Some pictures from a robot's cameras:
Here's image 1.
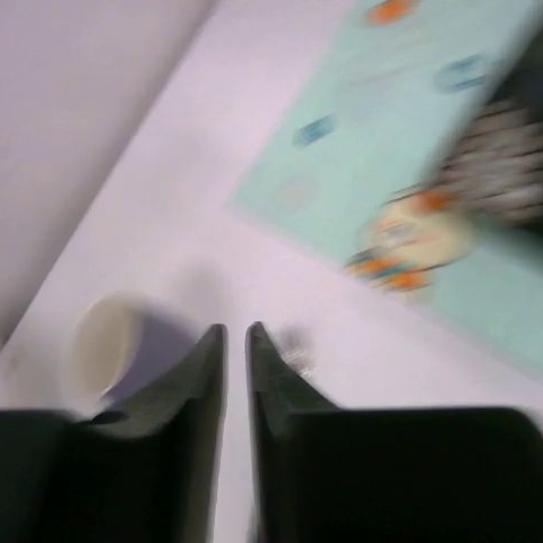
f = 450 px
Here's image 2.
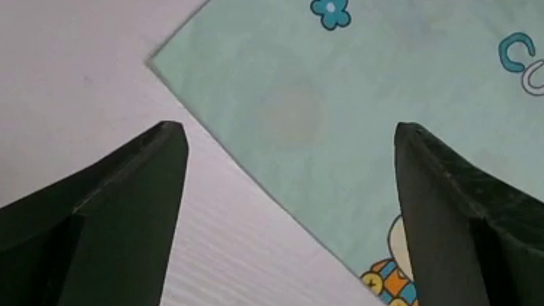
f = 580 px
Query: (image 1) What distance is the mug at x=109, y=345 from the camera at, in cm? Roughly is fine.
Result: Roughly 35 cm.
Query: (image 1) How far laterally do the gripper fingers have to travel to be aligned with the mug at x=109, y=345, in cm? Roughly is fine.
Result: Left 11 cm.
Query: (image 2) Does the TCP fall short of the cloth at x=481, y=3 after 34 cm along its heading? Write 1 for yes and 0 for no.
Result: 0
